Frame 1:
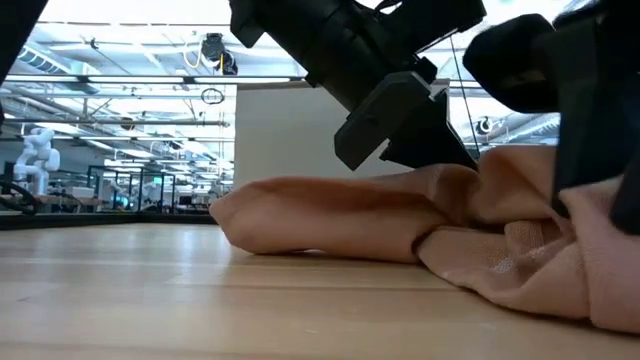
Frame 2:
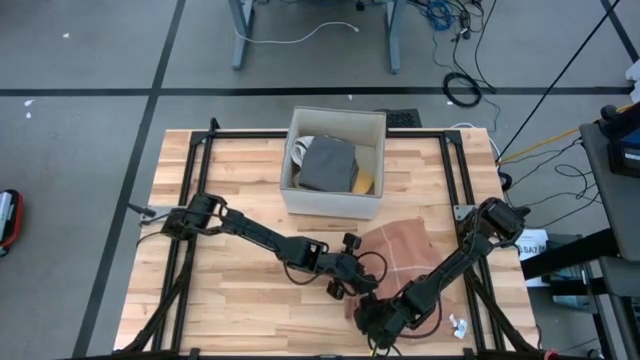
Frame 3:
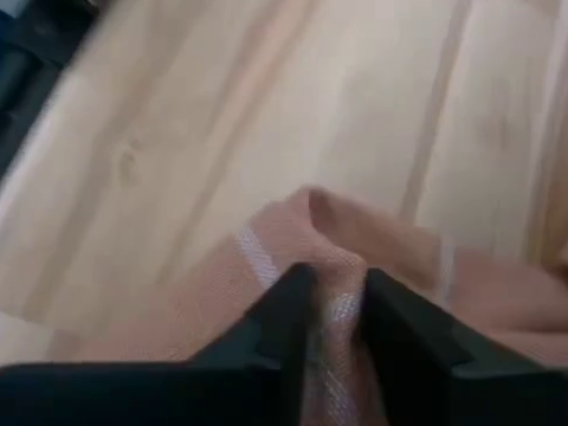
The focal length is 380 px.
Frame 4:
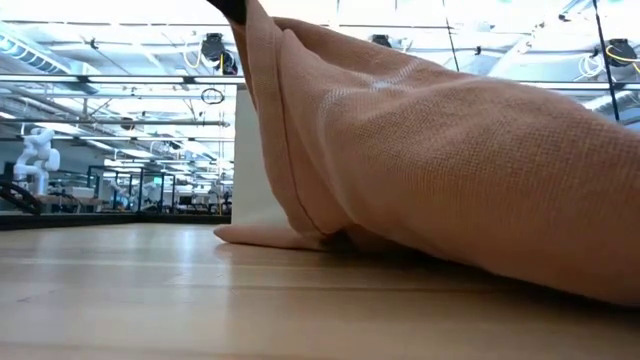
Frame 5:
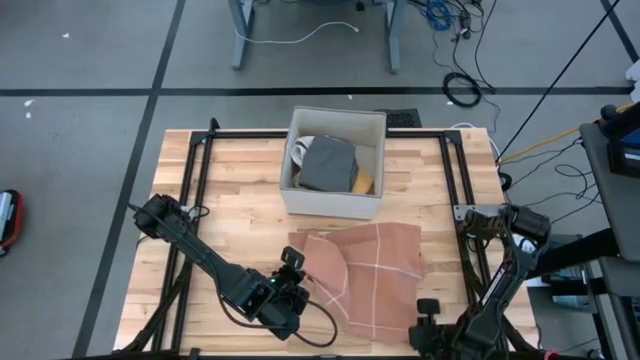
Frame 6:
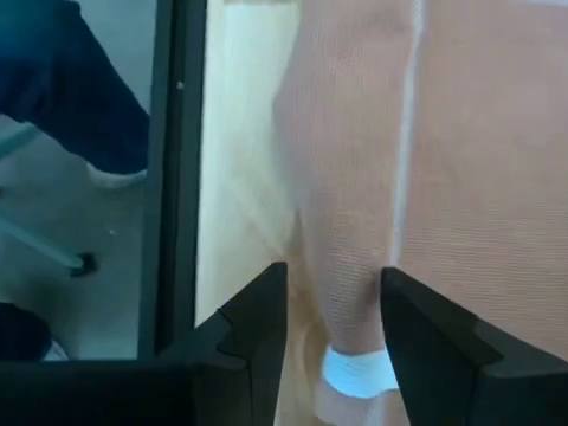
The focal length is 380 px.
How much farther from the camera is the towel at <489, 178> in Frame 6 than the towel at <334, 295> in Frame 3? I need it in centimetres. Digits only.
3.6

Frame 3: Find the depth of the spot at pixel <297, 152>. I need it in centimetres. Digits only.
14.9

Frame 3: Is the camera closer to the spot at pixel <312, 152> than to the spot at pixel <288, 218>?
No

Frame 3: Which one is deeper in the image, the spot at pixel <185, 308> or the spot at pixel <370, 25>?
spot at pixel <370, 25>

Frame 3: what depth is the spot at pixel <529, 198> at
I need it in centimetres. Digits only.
15.9

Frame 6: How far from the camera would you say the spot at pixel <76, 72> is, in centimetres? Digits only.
53.5

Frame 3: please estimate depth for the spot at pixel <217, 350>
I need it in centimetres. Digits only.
6.0

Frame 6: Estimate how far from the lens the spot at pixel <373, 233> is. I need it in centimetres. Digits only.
12.5

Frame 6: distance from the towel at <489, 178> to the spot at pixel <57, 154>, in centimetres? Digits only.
112.0

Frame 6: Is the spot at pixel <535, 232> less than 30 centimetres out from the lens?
Yes

